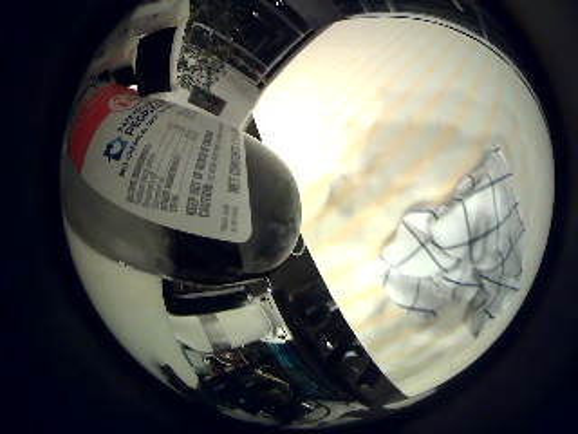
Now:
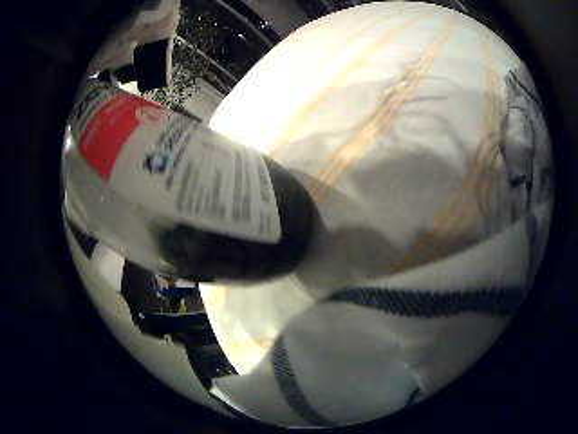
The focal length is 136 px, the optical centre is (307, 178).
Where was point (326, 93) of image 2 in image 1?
[396, 147]
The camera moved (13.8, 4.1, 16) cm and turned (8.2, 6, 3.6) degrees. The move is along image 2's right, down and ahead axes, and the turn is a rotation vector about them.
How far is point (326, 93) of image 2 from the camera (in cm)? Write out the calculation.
Same point in image 1: (396, 147)
Lens distortion: too large to triangulate
Depth by eye ≈ 11.3 cm
